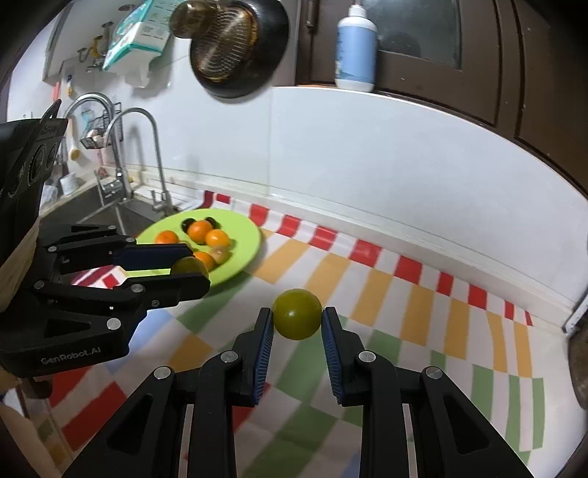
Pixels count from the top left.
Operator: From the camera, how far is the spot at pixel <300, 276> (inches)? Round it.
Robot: 12 inches
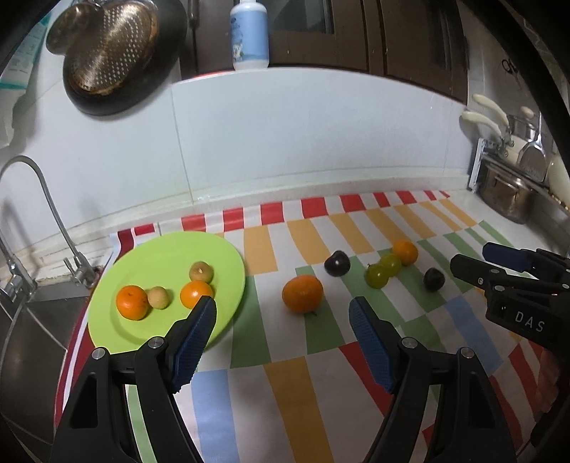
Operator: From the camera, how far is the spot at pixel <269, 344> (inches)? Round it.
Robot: 7 inches
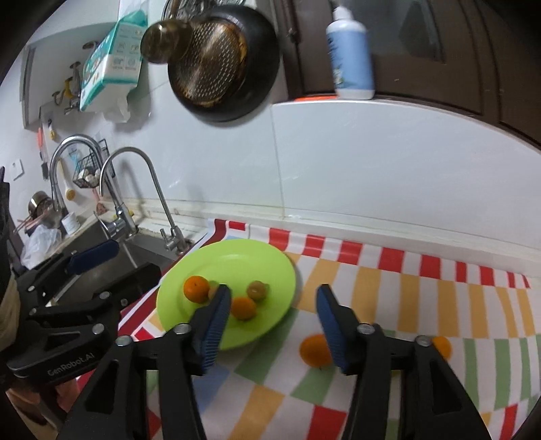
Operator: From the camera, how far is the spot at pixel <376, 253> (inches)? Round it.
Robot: 13 inches
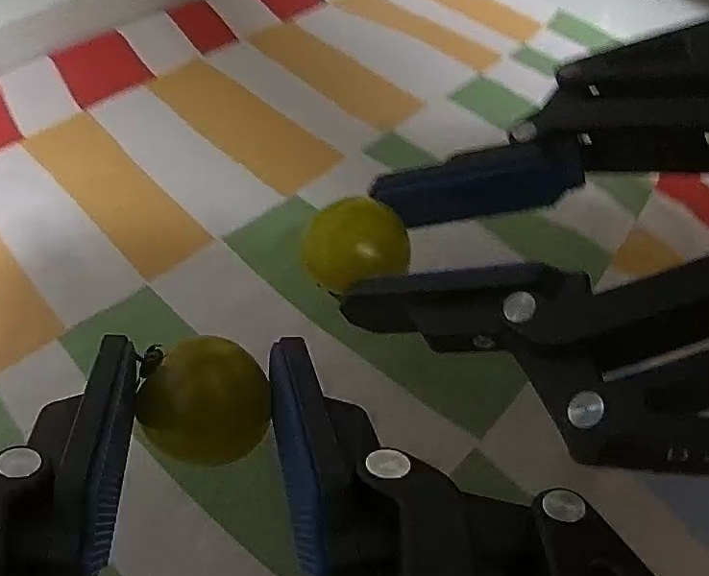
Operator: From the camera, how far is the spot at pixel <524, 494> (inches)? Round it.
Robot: 7 inches
